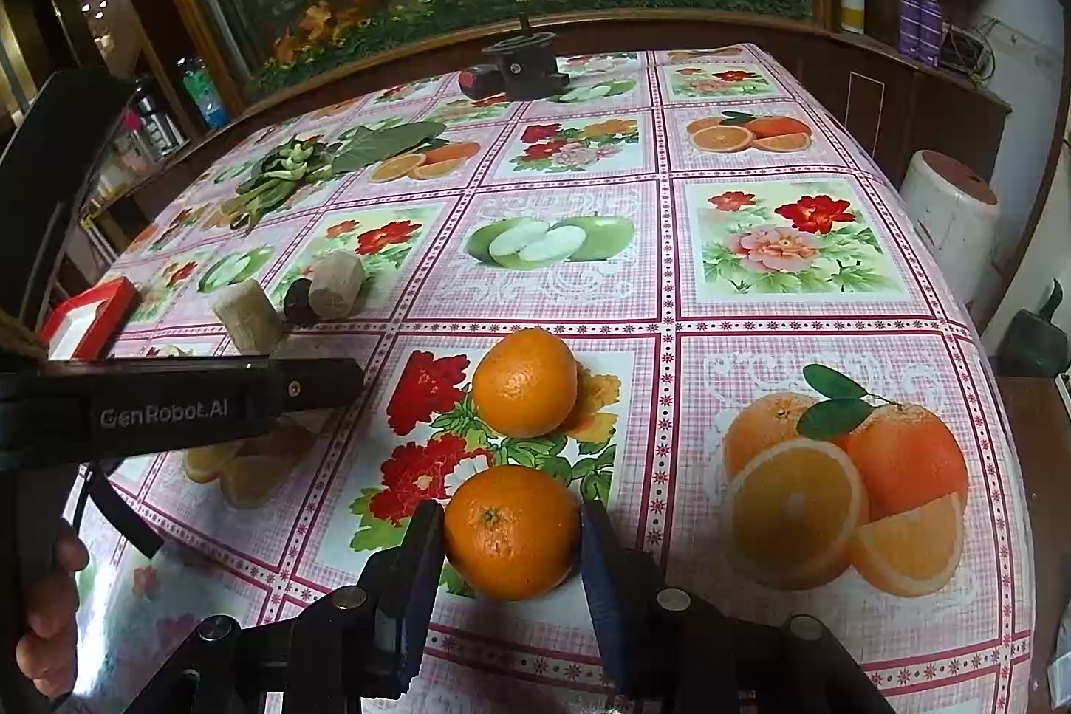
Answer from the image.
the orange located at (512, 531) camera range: 10.2 centimeters
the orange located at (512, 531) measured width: 3.3 centimeters
